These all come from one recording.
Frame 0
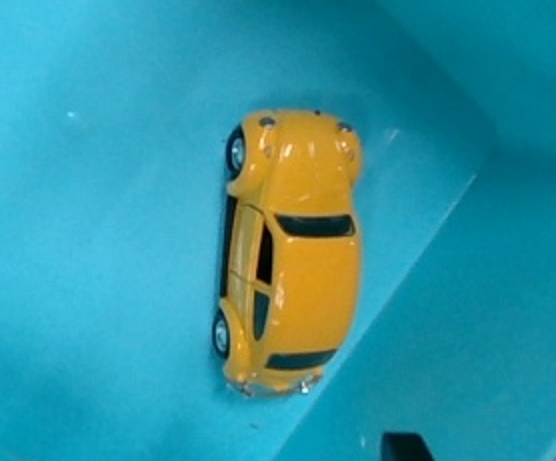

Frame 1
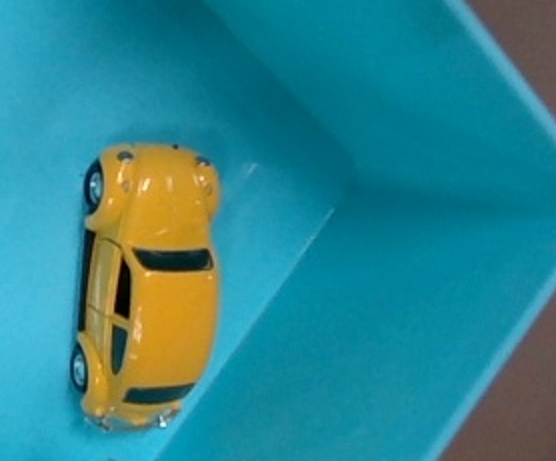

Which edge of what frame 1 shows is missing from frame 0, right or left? Right
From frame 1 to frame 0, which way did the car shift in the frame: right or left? Right
